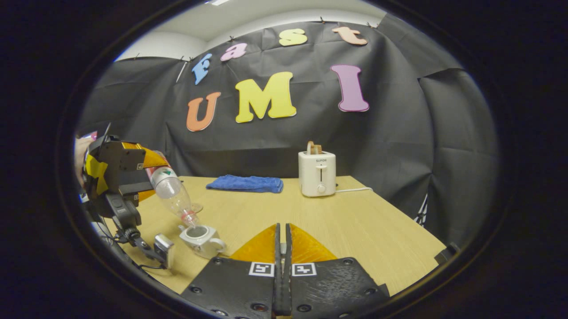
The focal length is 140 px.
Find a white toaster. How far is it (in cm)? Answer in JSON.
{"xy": [316, 164], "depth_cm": 45.3}
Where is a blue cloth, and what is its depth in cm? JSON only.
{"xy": [229, 183], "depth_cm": 61.2}
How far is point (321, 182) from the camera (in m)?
0.462
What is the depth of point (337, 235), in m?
0.245
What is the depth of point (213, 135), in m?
0.775
